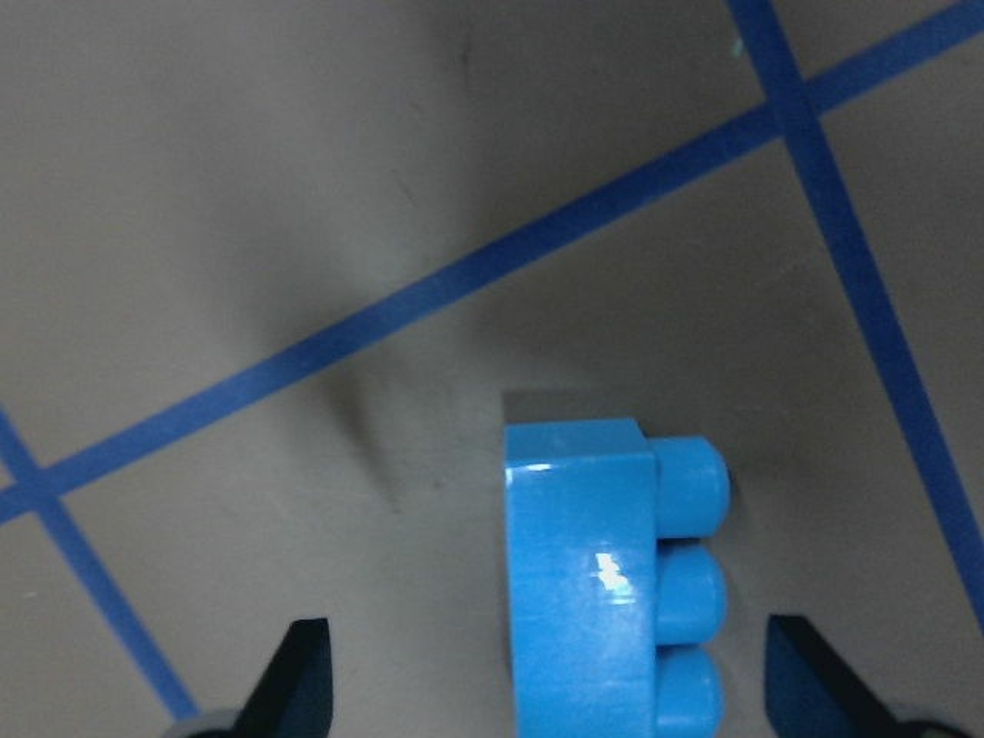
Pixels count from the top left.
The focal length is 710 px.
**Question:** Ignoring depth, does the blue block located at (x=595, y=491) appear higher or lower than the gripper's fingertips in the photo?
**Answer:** Higher

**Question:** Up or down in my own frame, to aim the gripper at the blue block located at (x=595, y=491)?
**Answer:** Up

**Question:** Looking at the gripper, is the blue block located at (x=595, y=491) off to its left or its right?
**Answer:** Right

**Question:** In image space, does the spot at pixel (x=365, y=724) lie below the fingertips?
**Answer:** Yes

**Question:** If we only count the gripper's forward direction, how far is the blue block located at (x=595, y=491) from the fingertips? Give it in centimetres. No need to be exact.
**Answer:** 2 cm

